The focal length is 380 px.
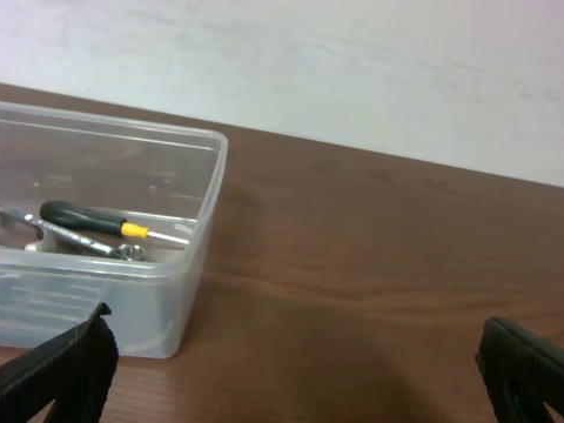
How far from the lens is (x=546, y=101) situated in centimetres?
52.1

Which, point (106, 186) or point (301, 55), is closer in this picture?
point (106, 186)

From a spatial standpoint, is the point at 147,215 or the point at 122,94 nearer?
the point at 147,215

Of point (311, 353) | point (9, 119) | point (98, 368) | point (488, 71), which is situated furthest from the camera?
point (488, 71)

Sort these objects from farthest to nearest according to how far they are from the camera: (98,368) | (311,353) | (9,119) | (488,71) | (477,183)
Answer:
(477,183) > (488,71) > (9,119) > (311,353) > (98,368)

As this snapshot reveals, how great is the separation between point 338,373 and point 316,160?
0.343m

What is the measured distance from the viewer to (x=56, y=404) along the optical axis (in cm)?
8.5

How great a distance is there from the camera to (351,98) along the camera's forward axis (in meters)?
0.546

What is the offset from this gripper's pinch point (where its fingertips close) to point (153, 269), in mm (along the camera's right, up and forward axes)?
(-77, 1, 127)

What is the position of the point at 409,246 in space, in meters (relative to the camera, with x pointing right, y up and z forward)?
(0.141, -0.038, 0.415)

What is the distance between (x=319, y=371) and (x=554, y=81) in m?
0.510

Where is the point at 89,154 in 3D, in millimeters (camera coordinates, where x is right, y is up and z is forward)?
(-186, 55, 375)

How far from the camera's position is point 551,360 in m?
0.069

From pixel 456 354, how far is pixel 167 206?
0.302 metres

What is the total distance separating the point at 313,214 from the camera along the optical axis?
44.1 cm

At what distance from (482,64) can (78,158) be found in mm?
509

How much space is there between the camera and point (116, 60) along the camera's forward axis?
56.3cm

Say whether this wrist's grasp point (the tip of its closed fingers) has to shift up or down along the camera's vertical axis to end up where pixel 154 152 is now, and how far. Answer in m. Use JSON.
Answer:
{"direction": "up", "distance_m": 0.091}

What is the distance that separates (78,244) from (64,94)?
0.375 m

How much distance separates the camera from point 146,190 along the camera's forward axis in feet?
1.285

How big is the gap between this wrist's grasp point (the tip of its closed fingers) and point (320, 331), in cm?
22.0

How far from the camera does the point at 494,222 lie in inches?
18.86

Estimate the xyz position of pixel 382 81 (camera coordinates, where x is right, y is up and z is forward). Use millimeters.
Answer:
(141, 182, 529)

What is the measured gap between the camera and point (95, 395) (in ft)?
0.298

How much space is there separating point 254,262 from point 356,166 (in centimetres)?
26.6

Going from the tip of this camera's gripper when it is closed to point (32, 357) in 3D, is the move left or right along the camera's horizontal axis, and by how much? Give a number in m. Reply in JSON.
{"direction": "left", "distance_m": 0.051}

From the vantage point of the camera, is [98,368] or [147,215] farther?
[147,215]
